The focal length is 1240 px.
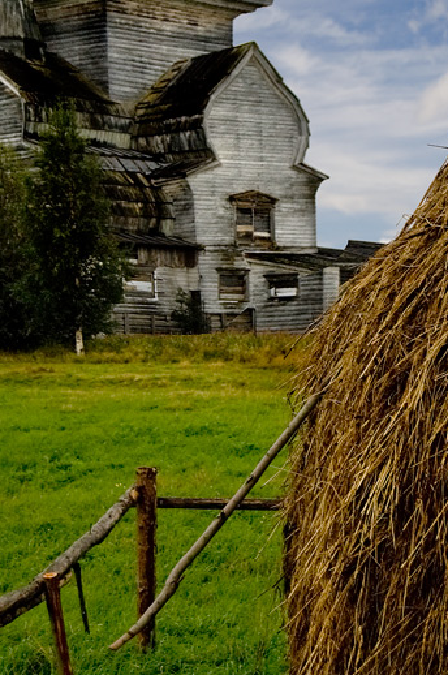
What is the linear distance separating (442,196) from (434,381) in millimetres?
1177

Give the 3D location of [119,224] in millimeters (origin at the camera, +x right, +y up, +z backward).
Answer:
(-3213, 3457, -38228)

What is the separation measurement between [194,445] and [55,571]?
12.4 metres

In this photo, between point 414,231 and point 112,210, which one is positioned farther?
point 112,210

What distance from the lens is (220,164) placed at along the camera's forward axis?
1586 inches

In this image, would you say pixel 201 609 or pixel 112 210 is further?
pixel 112 210

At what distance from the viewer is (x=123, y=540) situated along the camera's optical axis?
13976 millimetres

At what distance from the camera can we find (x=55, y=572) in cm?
633

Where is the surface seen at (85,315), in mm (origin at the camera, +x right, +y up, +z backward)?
(-3669, 576, -33198)

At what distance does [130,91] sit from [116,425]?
25047 millimetres

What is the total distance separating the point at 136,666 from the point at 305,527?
2.97 metres

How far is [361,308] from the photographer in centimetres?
619

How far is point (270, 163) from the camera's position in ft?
137

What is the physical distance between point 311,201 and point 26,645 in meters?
33.8

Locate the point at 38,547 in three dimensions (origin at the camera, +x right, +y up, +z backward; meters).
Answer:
(-1.96, -2.22, -13.41)

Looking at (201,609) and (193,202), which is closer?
(201,609)

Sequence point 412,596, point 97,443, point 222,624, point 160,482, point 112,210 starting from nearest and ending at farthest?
point 412,596 < point 222,624 < point 160,482 < point 97,443 < point 112,210

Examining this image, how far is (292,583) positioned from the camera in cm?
641

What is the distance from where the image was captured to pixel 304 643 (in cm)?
617

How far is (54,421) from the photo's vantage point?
69.2 ft

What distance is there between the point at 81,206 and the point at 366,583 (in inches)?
1112

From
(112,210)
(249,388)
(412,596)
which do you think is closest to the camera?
(412,596)

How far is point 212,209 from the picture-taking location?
39905mm
